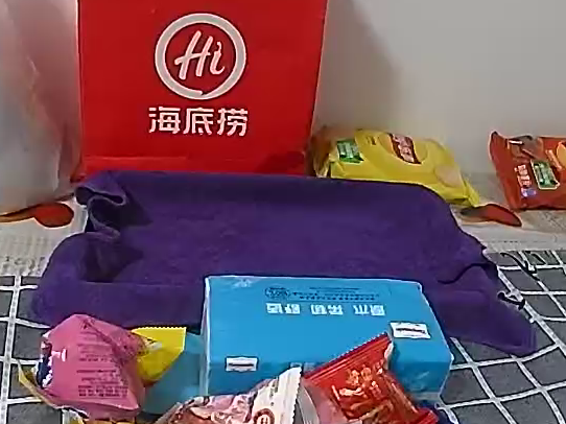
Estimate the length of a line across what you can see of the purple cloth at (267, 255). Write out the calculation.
True size ~ 36.1 cm
Endpoints: (61, 242), (496, 271)
Apparent size = sqrt((496 - 61)**2 + (271 - 242)**2) = 436 px
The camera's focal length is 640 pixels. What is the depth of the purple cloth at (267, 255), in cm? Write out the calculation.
Distance = focal length * true size / apparent size = 640 * 36.1 / 436 = 53.0 cm
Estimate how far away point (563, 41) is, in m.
0.73
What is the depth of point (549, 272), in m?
0.59
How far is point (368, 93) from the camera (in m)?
0.74
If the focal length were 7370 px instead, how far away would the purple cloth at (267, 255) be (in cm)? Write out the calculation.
Distance = focal length * true size / apparent size = 7370 * 36.1 / 436 = 610.2 cm
